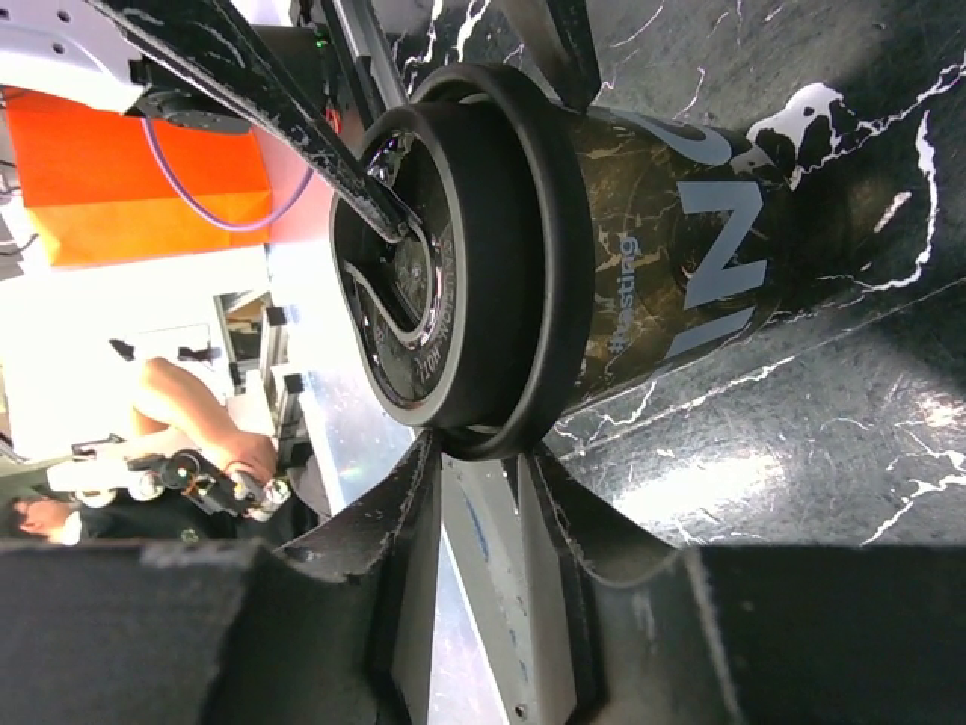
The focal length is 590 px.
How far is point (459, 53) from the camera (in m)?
0.300
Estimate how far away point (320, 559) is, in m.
0.072
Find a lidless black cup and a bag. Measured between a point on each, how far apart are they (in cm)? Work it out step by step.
Lidless black cup: at (598, 248), depth: about 11.2 cm
Bag: at (101, 204), depth: about 67.7 cm
Gap in the image plane: about 49.8 cm
Depth gap = 67.7 - 11.2 = 56.5 cm
Straight-line distance = sqrt(gap in the image plane^2 + depth gap^2) = sqrt(49.8^2 + 56.5^2) = 75.3 cm
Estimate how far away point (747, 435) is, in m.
0.192
